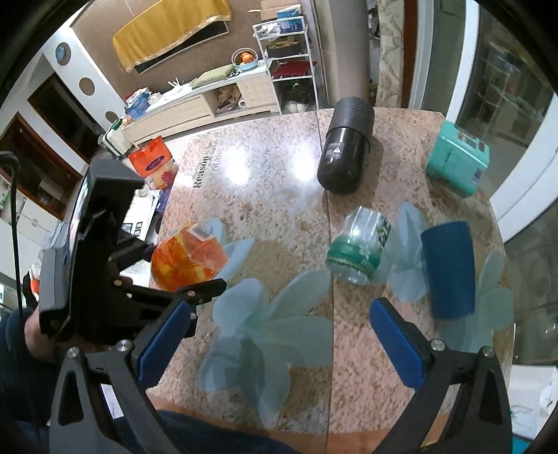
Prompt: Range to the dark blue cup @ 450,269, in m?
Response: 0.190 m

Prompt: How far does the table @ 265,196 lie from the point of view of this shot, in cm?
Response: 35.1 cm

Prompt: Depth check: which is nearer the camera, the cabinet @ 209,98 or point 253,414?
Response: point 253,414

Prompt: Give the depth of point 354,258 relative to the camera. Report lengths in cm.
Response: 21.7 cm

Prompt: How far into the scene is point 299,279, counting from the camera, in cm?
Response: 28.6 cm

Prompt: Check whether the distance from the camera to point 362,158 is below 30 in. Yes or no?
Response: yes

